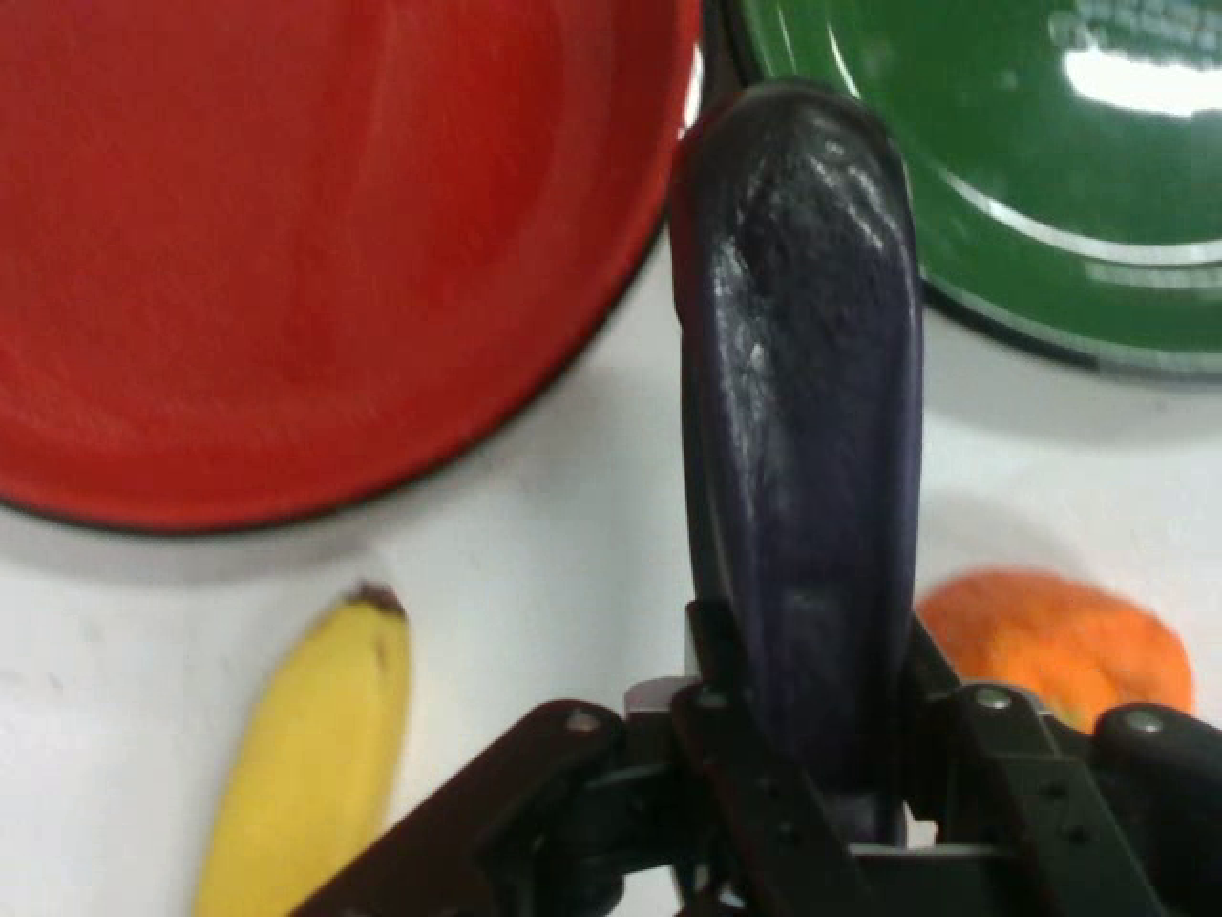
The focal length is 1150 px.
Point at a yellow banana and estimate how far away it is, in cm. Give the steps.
Pixel: (316, 753)
Edge pixels: (244, 737), (390, 792)
Apparent size = sqrt((390 - 244)^2 + (792 - 737)^2) = 156 px
Actual size: about 3.7 cm
Depth = focal length * actual size / apparent size = 1150 * 3.7 / 156 = 27.3 cm
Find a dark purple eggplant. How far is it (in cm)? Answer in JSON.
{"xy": [802, 438], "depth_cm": 15.0}
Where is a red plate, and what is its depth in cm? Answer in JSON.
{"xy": [289, 247], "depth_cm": 29.9}
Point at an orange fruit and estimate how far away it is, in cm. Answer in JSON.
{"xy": [1058, 642], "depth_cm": 23.6}
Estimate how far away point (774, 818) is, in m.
0.105
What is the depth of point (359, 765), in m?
0.267
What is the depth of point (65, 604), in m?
0.300
